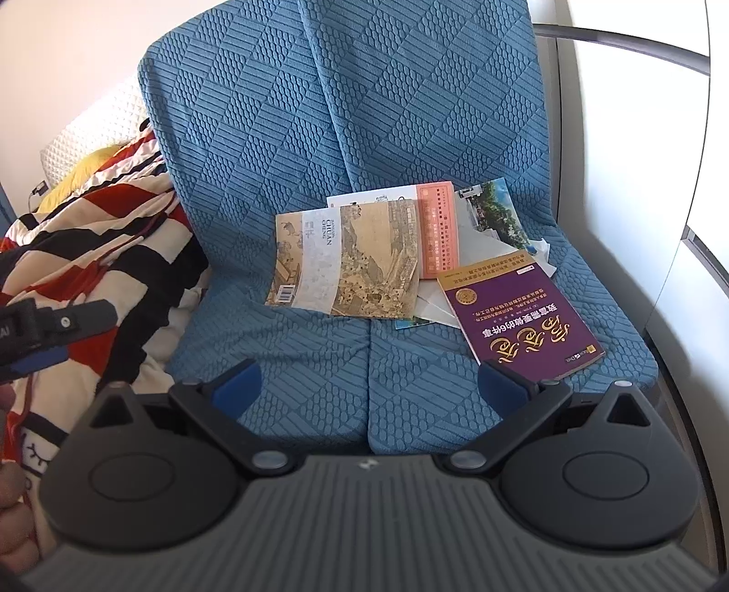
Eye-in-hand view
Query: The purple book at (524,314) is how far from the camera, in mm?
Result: 391 millimetres
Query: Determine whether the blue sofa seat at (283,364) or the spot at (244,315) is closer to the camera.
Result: the blue sofa seat at (283,364)
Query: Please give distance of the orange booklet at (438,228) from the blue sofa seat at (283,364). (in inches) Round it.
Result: 12 inches
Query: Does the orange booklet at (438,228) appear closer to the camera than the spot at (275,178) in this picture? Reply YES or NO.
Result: YES
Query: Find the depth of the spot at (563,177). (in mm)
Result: 594 millimetres
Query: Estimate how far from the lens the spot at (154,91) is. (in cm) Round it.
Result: 45 centimetres
